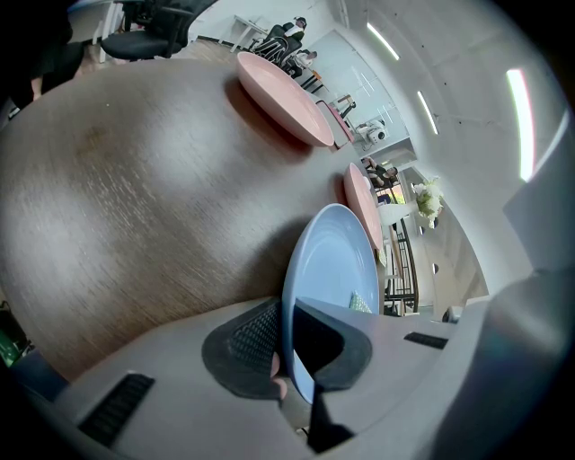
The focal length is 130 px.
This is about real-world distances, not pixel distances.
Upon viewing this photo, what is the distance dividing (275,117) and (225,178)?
0.443 ft

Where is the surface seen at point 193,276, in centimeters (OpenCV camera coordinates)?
(-5.5, 2.6, 7.1)

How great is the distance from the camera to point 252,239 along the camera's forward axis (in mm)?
106

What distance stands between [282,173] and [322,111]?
1.294 ft

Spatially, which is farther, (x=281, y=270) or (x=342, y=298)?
(x=342, y=298)

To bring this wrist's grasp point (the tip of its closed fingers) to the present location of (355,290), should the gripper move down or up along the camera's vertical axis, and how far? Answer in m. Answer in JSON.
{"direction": "down", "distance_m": 0.041}

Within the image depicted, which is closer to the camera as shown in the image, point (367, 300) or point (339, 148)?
point (367, 300)

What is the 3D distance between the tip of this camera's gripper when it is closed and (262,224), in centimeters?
6.7

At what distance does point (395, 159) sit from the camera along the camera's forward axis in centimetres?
364.9

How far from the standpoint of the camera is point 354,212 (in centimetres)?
26.8

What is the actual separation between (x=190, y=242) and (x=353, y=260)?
21.9 cm

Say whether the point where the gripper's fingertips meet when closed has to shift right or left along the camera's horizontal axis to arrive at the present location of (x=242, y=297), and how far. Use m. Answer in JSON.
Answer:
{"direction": "left", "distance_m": 0.038}

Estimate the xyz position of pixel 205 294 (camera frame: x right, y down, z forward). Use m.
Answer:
(-0.049, 0.038, 0.072)

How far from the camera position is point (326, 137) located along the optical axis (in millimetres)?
255

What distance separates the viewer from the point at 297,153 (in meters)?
0.197

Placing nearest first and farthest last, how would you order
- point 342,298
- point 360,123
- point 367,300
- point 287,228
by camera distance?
point 287,228 < point 342,298 < point 367,300 < point 360,123

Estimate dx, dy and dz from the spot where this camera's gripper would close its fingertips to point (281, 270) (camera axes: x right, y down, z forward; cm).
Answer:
(-1.1, -1.9, 0.9)

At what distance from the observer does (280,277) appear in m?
0.116

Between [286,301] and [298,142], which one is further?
[298,142]

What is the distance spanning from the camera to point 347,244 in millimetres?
195

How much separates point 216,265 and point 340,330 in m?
0.083

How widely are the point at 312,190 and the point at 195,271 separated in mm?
177

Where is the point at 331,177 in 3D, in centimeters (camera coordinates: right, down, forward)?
(10.0, -11.9, 27.2)

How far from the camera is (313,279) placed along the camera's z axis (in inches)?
5.40

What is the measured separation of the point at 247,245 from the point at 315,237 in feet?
0.255

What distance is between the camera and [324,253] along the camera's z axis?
0.508 feet

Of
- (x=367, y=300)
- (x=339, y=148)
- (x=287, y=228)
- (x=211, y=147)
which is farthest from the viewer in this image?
(x=339, y=148)
